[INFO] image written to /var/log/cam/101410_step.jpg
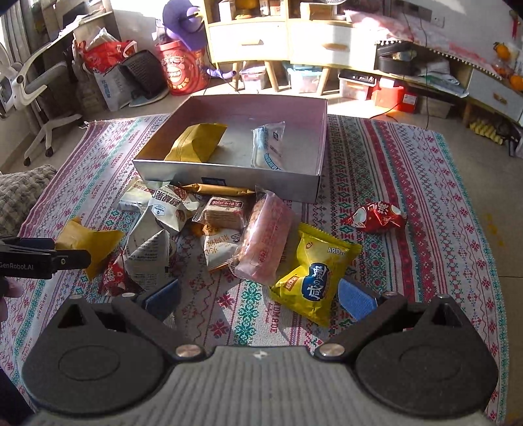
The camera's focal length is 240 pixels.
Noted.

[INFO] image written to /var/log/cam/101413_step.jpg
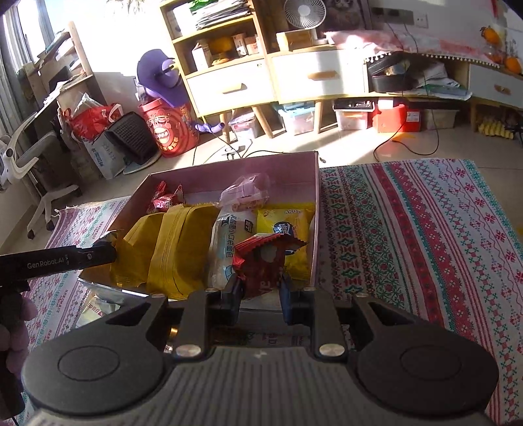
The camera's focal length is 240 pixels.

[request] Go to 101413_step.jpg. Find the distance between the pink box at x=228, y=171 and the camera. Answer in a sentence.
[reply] The pink box at x=228, y=171 sits about 30.3 cm away.
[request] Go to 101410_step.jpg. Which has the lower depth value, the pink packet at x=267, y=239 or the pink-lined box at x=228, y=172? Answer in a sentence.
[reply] The pink packet is closest.
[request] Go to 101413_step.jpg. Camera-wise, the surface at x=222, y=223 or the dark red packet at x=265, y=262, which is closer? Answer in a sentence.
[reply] The dark red packet at x=265, y=262 is closer to the camera.
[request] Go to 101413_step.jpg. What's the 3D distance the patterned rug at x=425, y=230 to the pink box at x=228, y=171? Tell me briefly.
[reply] Estimated: 23.9 cm.
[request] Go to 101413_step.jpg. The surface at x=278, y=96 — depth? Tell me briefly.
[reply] 92.3 cm, roughly.
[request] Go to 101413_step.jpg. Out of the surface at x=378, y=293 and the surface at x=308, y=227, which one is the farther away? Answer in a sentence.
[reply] The surface at x=308, y=227 is further away.
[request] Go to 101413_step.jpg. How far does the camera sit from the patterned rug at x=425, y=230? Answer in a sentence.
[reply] I'd say 20.4 cm.
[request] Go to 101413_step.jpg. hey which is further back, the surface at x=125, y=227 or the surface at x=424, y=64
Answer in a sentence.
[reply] The surface at x=424, y=64 is the more distant one.
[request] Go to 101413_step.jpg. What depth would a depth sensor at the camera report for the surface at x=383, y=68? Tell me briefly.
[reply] 72.1 cm, roughly.
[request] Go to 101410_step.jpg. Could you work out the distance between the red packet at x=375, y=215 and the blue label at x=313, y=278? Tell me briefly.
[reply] ~9.9 cm
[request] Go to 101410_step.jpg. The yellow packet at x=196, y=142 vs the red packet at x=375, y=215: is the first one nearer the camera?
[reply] Nope
